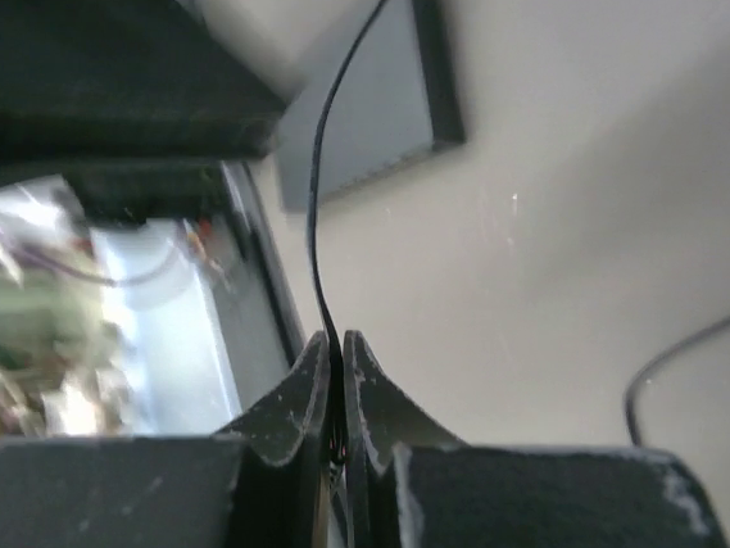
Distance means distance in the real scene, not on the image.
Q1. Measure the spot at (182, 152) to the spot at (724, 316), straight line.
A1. 19.2 centimetres

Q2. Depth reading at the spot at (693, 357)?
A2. 19.0 centimetres

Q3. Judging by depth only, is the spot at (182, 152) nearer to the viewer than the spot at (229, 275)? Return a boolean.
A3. true

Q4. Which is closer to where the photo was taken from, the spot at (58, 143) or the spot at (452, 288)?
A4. the spot at (58, 143)

